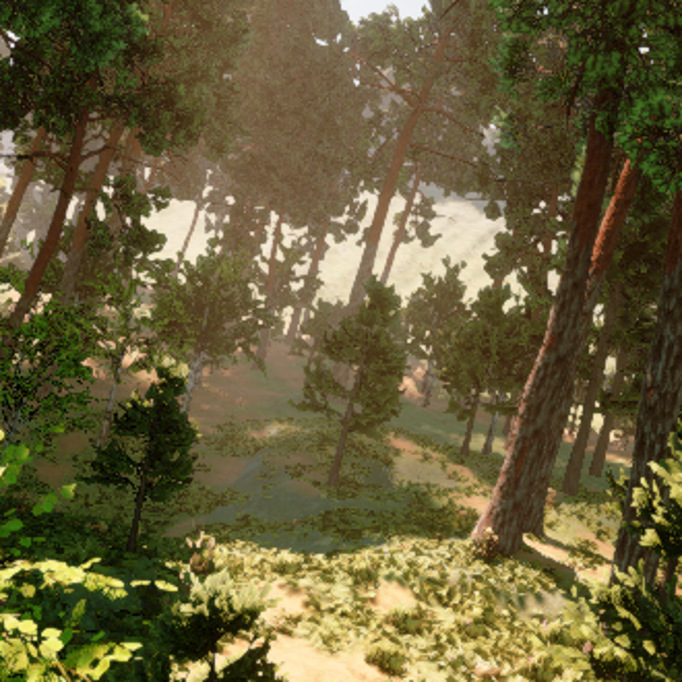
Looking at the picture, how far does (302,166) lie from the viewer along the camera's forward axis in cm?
4911

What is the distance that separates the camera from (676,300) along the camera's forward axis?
1176cm

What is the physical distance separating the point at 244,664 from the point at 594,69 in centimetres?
1243

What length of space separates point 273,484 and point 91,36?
17.0m

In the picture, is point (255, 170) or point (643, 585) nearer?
point (643, 585)

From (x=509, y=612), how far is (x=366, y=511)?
8.92 m

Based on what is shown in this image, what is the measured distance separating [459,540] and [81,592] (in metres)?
9.51

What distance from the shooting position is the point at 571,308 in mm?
15049

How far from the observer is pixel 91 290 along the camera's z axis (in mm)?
39465

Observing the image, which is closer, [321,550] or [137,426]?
[137,426]

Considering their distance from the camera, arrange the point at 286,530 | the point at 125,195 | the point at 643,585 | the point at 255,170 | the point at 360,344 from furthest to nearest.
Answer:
1. the point at 255,170
2. the point at 360,344
3. the point at 125,195
4. the point at 286,530
5. the point at 643,585

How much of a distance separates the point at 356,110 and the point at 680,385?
5234 cm

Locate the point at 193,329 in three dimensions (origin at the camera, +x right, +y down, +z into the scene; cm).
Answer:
(-711, -63, 3218)

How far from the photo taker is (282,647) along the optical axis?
11.1 metres

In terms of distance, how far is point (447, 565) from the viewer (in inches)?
570

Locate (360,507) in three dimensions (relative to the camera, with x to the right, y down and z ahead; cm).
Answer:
(69, 551, 2241)

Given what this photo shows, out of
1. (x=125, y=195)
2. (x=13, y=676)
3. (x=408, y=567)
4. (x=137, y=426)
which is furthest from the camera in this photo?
(x=125, y=195)

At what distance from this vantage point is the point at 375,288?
2735 centimetres

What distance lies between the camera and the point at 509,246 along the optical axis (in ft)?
131

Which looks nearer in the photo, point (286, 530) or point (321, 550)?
point (321, 550)

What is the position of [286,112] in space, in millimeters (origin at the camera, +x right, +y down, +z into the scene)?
(-3945, -16763, 47620)

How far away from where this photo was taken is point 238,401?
4139 cm

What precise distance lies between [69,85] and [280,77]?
29.9 meters
